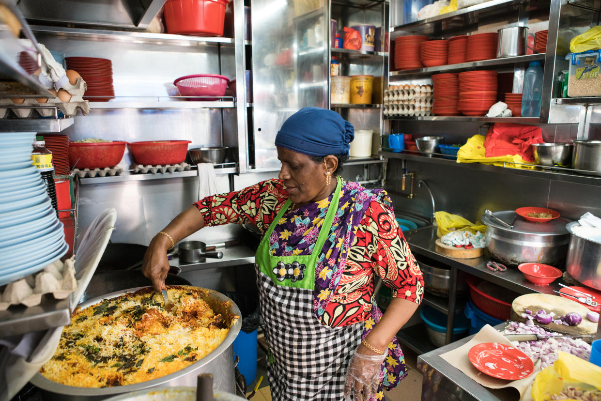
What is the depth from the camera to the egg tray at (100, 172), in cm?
278.9
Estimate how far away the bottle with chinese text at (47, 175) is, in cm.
127.3
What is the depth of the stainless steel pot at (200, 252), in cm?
304.1
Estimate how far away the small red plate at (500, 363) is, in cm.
143.8
